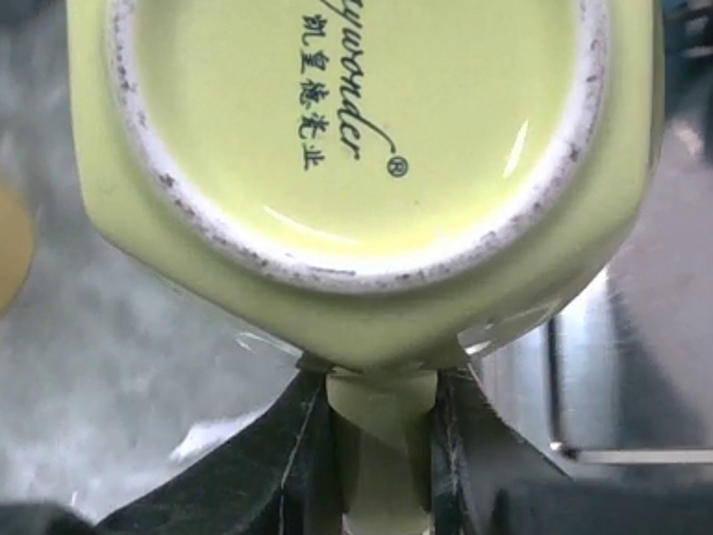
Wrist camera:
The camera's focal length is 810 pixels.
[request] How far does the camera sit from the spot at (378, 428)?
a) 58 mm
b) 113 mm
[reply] b)
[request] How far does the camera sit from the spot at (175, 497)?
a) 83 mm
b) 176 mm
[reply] a)
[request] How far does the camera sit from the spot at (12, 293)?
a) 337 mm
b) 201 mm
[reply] a)
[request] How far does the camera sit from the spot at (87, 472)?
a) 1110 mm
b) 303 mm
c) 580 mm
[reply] b)
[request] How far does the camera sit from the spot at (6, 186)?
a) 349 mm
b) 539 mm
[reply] a)
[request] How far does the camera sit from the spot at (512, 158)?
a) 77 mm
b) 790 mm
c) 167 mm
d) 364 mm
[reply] a)
